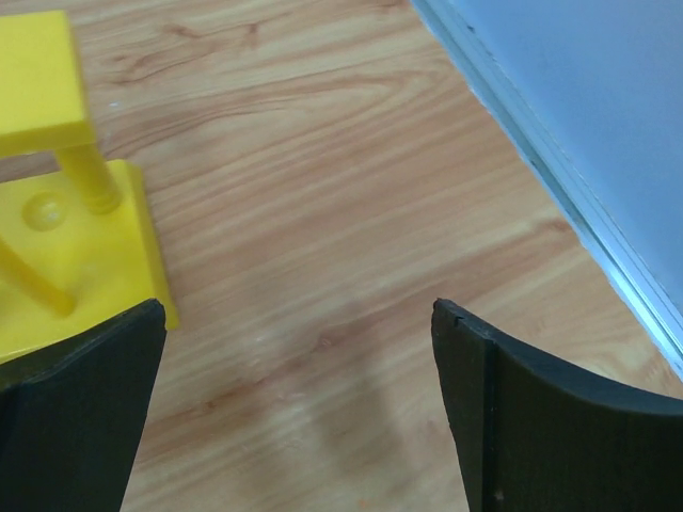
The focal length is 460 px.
Q: Depth reading at the spot at pixel (526,275)? In centimeters, please.
A: Approximately 23.1 cm.
Q: For this image, determine the depth of the spot at pixel (337,139). In centimeters, please.
A: Approximately 23.7 cm.
Q: The spot at pixel (42,107) is how far from the camera? In centimeters, please.
A: Approximately 11.3 cm.
Q: Give an estimate of the distance between the spot at pixel (312,100) and the spot at pixel (42,107). In centimeters, please.
A: Approximately 15.0 cm.
Q: Pick the farther one: the spot at pixel (372,68) or the spot at pixel (486,88).
A: The spot at pixel (486,88).
Q: I need to know which of the spot at pixel (312,100) and the spot at pixel (33,189) is farther from the camera.
A: The spot at pixel (312,100).
